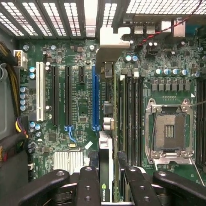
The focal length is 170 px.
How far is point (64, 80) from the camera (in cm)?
25.9
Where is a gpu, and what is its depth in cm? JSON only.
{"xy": [106, 150], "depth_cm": 13.7}
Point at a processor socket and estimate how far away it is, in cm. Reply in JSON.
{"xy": [169, 131], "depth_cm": 26.5}
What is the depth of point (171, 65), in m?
0.264
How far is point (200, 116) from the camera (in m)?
0.265
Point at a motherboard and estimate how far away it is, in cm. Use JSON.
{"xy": [76, 107], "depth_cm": 26.0}
